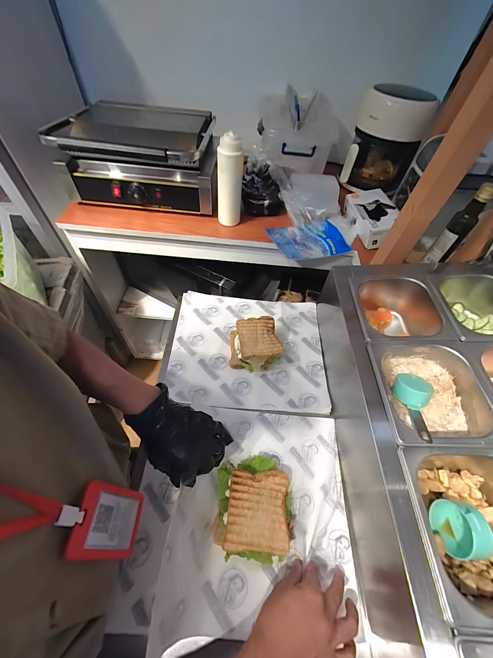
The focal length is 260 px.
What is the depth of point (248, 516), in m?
0.38
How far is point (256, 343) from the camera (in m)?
0.56
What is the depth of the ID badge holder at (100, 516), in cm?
31.2
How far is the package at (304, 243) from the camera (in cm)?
77.0
